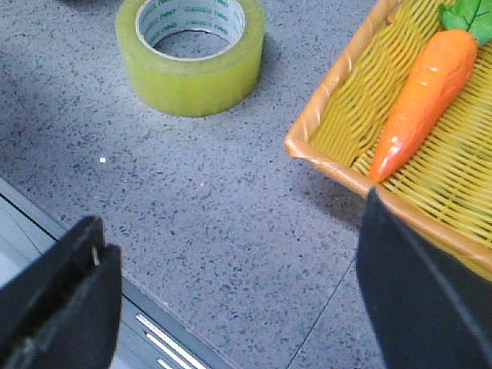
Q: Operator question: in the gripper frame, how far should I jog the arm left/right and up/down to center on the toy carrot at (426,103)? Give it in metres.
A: 0.133 metres right, 0.046 metres down.
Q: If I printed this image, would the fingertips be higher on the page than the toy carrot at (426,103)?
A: No.
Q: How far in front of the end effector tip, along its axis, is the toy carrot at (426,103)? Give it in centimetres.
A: 23.0 centimetres.
